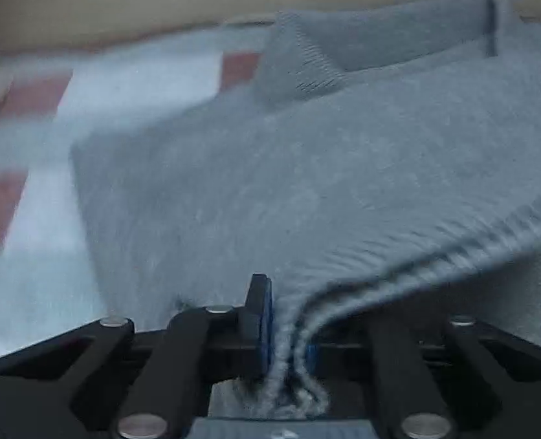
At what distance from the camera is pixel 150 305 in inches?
8.58

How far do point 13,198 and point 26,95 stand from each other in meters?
0.13

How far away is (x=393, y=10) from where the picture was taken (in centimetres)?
36.6

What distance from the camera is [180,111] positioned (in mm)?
335

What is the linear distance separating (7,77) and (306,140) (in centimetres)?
30.3

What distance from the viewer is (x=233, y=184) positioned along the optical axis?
0.839ft

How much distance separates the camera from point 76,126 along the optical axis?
0.34m

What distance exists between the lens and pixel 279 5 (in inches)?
16.36

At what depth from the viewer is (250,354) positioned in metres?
0.10

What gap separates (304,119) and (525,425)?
245 mm

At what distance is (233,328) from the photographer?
0.338 ft

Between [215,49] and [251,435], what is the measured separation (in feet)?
1.24

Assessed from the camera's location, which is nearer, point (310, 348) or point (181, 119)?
point (310, 348)

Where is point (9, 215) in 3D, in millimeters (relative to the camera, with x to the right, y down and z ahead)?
(-171, 0, 285)

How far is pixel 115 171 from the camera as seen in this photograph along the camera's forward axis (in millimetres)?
294

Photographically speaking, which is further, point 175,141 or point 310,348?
point 175,141

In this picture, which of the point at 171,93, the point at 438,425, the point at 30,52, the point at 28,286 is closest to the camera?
the point at 438,425

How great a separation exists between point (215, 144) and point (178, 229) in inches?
2.57

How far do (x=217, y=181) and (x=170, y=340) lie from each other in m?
0.18

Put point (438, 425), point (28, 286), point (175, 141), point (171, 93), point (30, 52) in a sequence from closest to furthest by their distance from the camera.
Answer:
1. point (438, 425)
2. point (28, 286)
3. point (175, 141)
4. point (171, 93)
5. point (30, 52)

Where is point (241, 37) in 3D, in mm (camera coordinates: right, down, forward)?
(-26, -160, 405)

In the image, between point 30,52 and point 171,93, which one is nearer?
point 171,93

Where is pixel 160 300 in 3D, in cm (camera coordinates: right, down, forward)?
(-5.0, 3.8, 21.7)
